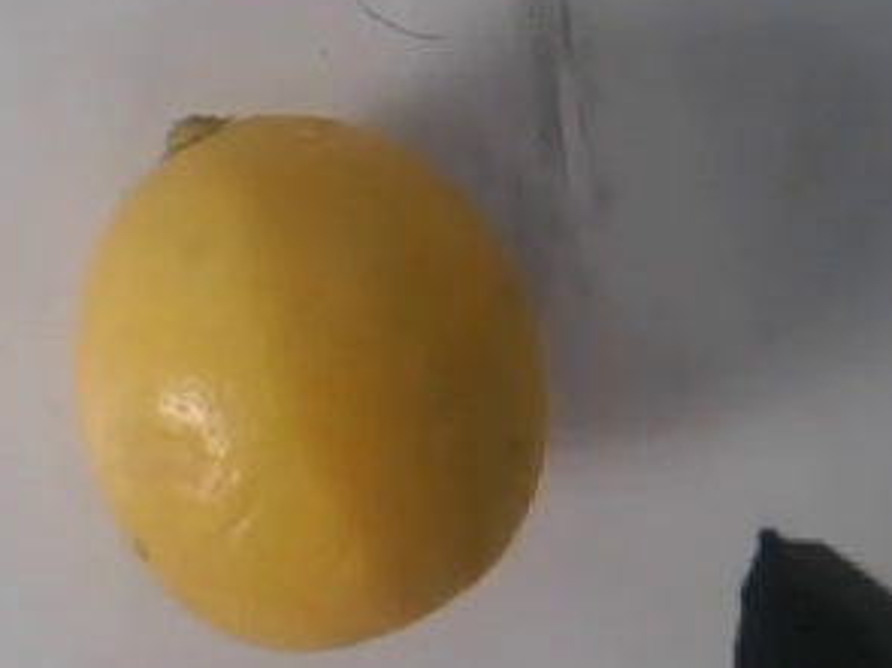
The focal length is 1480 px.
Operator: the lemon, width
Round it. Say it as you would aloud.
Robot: five centimetres
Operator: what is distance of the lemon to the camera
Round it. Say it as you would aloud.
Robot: sixteen centimetres
